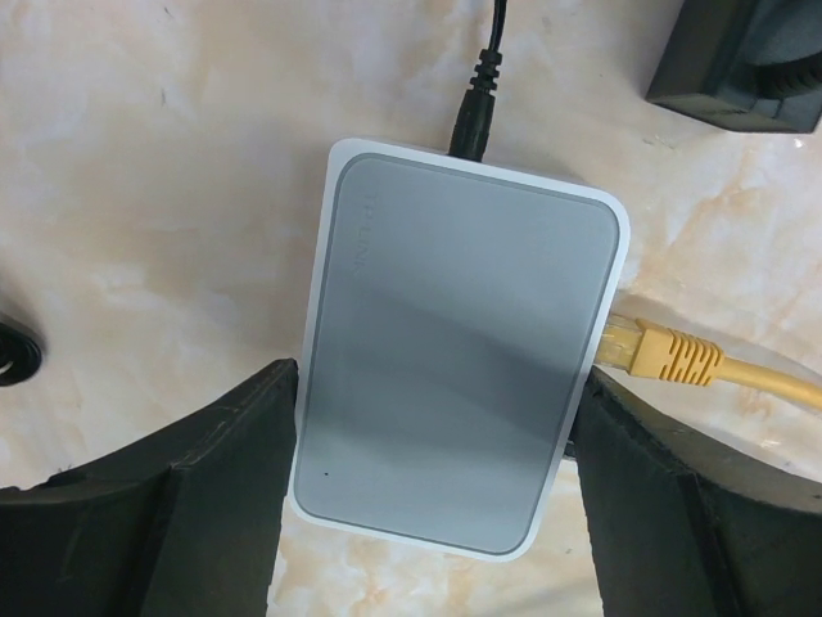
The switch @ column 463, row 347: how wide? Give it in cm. 6.9 cm.
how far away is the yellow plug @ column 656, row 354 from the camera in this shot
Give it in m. 0.138 m.
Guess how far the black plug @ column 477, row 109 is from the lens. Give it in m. 0.126 m.
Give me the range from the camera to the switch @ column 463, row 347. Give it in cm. 13.2 cm.
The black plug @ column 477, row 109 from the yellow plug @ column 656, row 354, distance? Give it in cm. 7.4 cm.
